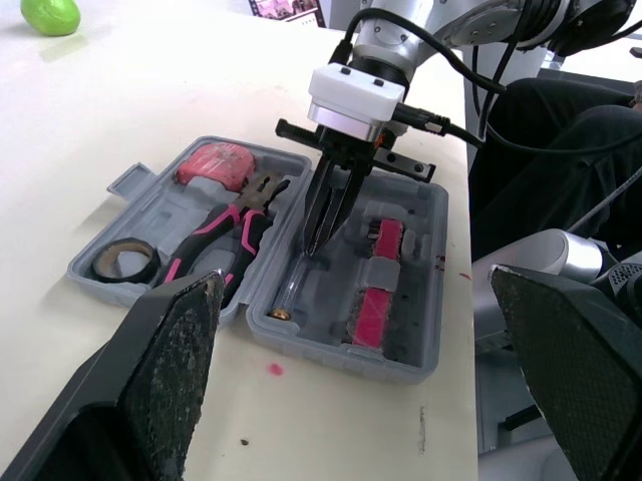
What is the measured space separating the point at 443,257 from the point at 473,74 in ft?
0.430

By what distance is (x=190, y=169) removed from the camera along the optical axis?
33.1 cm

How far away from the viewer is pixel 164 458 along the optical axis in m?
0.066

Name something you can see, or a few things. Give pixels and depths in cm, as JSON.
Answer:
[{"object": "tape roll", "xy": [125, 263], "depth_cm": 26.1}, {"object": "pink tape measure", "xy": [216, 164], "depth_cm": 33.8}]

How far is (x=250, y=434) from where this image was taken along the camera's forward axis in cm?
20.4

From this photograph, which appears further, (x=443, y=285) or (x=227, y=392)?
(x=443, y=285)

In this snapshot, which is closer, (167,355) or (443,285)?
(167,355)

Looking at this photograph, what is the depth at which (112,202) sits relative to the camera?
324mm

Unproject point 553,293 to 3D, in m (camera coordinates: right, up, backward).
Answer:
(0.045, -0.010, -0.077)

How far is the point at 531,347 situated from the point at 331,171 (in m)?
0.204

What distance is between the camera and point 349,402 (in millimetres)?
220

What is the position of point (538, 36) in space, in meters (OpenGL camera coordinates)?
(0.156, 0.150, -0.288)

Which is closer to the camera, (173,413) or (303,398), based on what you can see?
(173,413)

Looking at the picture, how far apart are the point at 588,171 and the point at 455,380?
0.573 metres

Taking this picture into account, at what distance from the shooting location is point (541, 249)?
0.440 metres

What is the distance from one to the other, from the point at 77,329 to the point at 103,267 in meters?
0.041

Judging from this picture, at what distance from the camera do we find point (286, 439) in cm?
20.4

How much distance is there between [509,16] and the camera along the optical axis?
0.269 metres
